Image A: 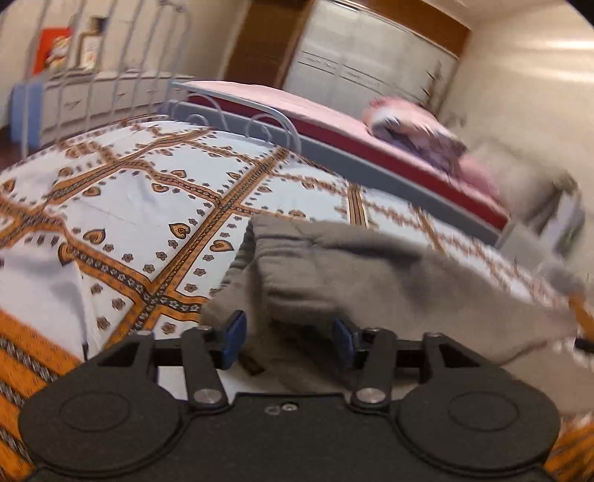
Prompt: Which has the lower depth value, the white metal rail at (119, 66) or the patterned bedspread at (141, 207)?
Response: patterned bedspread

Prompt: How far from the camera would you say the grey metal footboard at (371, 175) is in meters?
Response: 1.155

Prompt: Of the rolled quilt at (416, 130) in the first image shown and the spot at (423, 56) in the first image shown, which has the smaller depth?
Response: rolled quilt at (416, 130) in the first image shown

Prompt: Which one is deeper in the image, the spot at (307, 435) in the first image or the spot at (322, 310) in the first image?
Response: spot at (322, 310) in the first image

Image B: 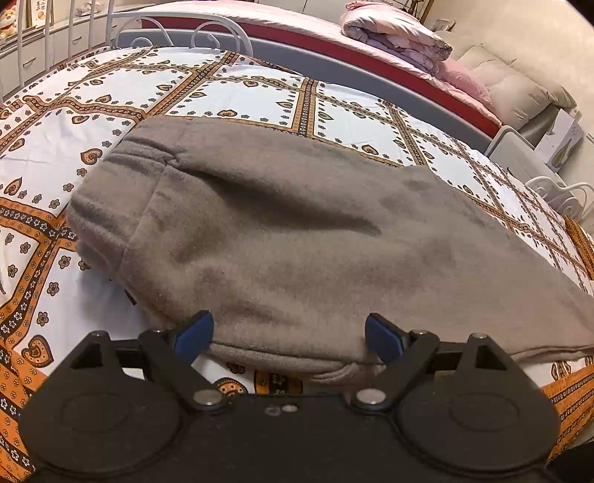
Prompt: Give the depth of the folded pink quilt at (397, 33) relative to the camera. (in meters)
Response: 0.923

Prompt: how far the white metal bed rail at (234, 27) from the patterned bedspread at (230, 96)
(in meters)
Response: 0.315

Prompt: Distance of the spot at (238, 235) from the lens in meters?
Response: 0.179

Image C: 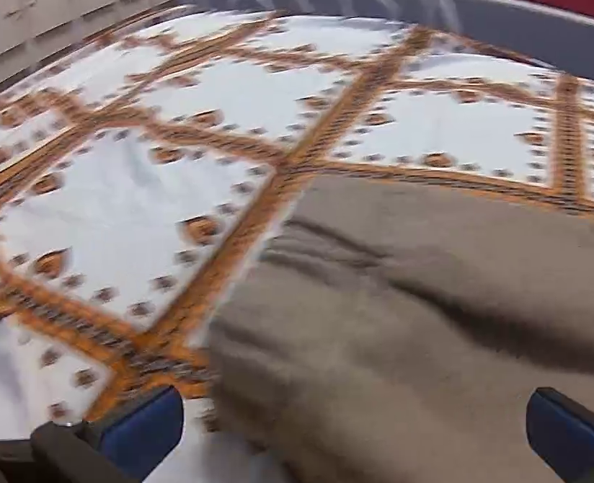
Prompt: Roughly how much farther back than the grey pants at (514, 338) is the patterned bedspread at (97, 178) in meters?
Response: 0.155

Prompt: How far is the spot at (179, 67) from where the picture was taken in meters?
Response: 0.537

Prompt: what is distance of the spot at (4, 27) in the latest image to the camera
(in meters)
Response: 1.520

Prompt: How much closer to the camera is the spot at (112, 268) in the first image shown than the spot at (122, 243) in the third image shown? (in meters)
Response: 0.108

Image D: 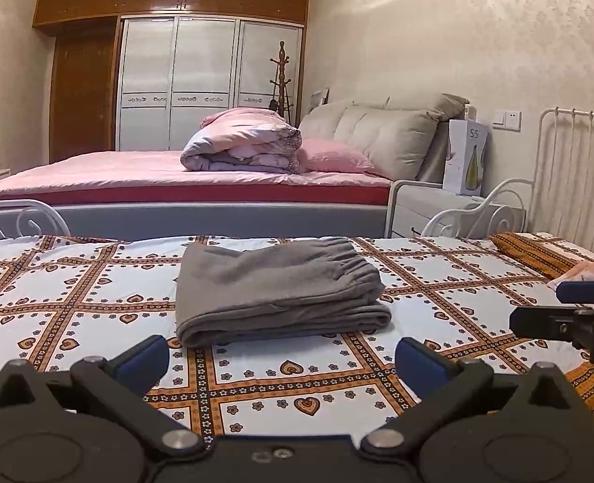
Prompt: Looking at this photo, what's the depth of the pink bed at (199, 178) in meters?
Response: 1.323

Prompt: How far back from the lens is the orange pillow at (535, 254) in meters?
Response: 0.834

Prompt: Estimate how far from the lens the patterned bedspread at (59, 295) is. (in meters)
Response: 0.457

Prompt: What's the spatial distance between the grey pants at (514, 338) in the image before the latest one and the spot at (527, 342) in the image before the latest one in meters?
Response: 0.007

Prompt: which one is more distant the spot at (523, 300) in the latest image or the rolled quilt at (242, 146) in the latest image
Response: rolled quilt at (242, 146) in the latest image

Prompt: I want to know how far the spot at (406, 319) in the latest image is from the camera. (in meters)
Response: 0.501

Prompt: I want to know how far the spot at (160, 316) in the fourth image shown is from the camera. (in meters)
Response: 0.448

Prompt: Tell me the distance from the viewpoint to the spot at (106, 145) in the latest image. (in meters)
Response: 3.403

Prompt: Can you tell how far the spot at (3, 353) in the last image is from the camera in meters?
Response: 0.300

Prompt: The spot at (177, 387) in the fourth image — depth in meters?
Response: 0.318

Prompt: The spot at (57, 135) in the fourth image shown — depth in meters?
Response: 3.316

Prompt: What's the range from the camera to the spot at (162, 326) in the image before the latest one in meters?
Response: 0.275

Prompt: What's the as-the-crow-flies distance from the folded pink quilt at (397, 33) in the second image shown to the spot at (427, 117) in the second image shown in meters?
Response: 0.446

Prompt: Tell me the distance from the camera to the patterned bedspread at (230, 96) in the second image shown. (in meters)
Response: 0.361

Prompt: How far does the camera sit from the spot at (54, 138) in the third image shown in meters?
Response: 0.423

